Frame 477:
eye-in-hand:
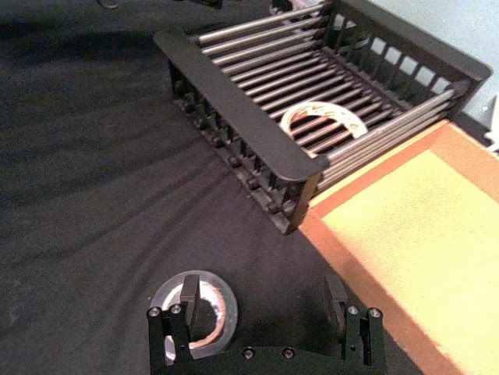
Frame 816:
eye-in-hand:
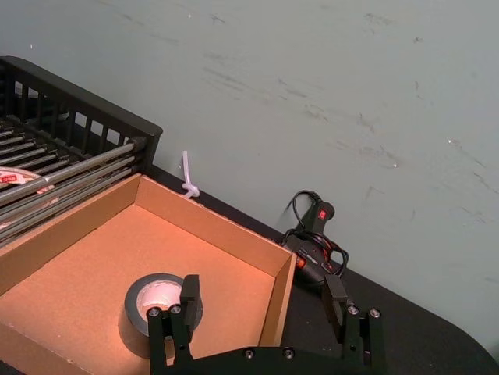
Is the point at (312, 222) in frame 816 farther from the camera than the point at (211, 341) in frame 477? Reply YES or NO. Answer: YES
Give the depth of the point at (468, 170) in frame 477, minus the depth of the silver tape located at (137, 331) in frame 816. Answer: 4.5 inches
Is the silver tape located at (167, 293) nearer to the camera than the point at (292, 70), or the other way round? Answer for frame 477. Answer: the silver tape located at (167, 293)
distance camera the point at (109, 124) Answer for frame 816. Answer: 13.5 inches
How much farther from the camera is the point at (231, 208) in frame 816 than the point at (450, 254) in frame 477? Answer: 6.8 inches
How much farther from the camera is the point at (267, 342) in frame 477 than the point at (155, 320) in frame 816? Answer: 2.9 inches
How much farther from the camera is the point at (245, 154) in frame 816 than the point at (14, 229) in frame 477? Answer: 6.4 inches
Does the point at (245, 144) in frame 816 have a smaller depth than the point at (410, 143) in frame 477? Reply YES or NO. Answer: NO
